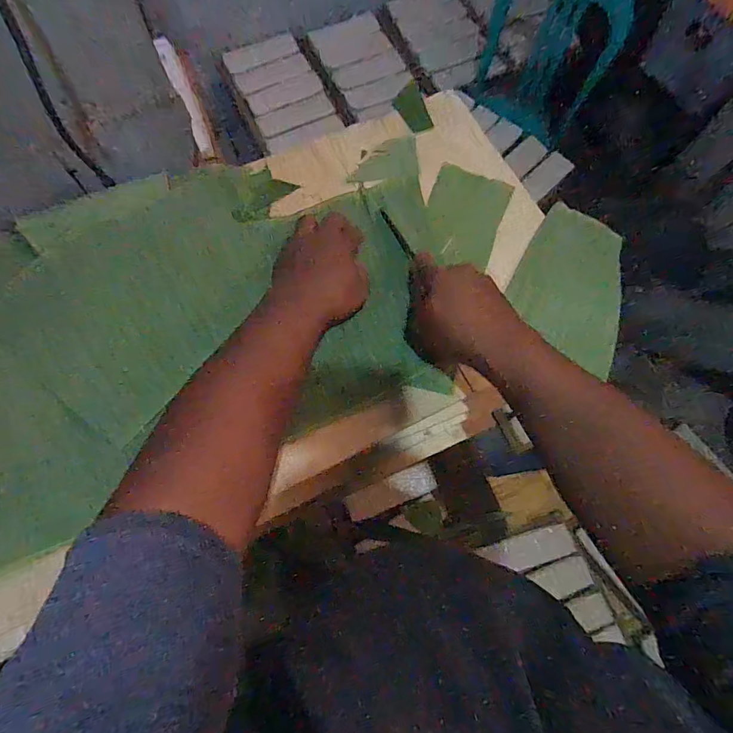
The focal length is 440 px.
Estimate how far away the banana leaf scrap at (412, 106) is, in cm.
60.3
